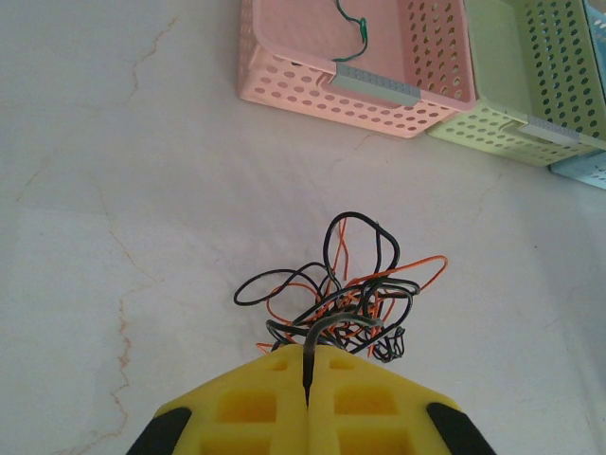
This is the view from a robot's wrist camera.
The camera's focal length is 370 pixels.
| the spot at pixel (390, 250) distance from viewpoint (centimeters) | 35.5 |
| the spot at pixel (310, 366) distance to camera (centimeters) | 7.9 |
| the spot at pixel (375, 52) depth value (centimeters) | 41.2 |
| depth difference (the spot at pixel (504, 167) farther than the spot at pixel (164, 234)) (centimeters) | 17.9 |
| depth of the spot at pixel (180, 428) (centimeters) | 6.0 |
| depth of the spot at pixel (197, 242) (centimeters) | 28.5 |
